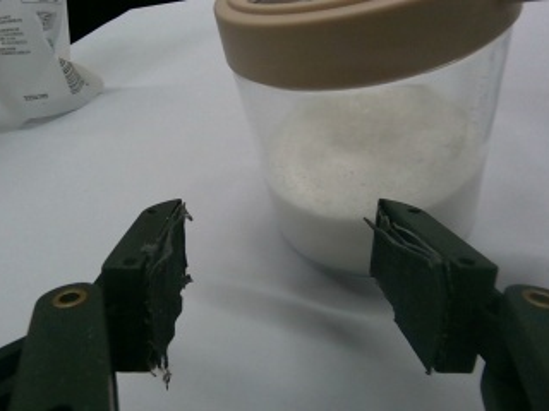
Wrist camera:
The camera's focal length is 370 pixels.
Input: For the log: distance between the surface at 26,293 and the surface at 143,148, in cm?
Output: Around 11 centimeters.
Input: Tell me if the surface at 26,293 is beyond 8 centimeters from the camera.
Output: Yes.
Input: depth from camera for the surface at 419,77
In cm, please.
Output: Its depth is about 9 centimeters.
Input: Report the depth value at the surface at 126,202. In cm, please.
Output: It's 20 centimeters away.
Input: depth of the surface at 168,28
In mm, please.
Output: Around 441 millimeters.
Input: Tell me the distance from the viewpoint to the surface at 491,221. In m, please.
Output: It's roughly 0.15 meters from the lens.
